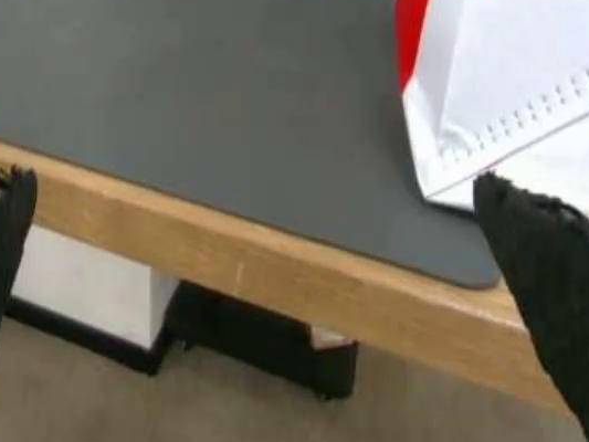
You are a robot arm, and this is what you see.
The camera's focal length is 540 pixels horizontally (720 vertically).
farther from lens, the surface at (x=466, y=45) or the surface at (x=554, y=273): The surface at (x=466, y=45).
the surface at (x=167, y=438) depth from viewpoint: 1199 millimetres.
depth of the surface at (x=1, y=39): 342 millimetres.
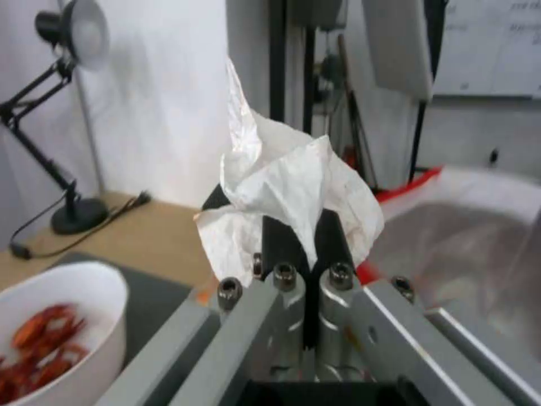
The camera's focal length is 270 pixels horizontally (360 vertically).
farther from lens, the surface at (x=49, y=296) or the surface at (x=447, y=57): The surface at (x=447, y=57).
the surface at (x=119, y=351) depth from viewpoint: 443 millimetres.
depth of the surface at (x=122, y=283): 487 millimetres.
